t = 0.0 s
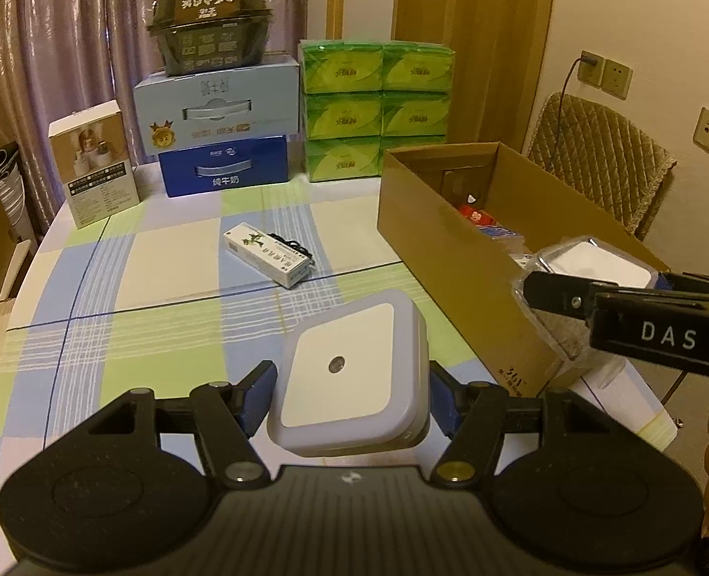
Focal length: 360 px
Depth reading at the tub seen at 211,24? Depth: 40.0 cm.
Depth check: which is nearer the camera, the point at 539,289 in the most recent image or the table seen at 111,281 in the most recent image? The point at 539,289 in the most recent image.
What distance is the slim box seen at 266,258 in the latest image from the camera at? It's roughly 43.5 cm from the lens.
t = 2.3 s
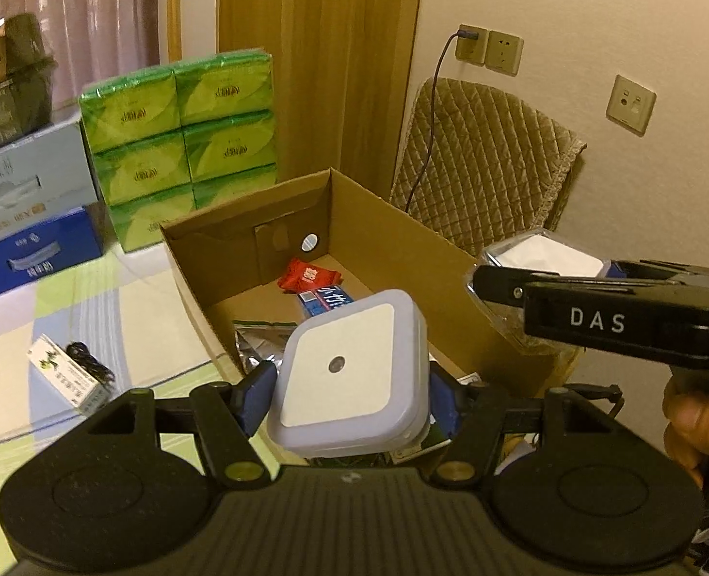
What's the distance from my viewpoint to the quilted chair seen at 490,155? Estimated at 68.1 cm.
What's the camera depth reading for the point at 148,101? It's roughly 35.6 cm from the lens.
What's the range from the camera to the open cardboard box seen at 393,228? Its depth is about 37.1 cm.
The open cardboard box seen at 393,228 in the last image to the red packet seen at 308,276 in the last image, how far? Best guess: 12.0 cm.
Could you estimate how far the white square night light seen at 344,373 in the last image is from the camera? That's 12.7 cm.
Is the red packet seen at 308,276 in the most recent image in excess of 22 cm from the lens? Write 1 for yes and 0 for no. 1
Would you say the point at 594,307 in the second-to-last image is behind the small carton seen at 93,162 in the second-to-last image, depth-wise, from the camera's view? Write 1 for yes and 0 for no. 0
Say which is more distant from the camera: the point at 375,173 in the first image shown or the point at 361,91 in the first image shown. The point at 375,173 in the first image shown sits farther back.
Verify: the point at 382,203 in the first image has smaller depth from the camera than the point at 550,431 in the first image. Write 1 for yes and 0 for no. 0
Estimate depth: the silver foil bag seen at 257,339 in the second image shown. Close to 33.1 cm.
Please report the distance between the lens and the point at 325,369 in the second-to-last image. Estimated at 13.3 cm.
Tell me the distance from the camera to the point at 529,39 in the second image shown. That's 53.7 cm.
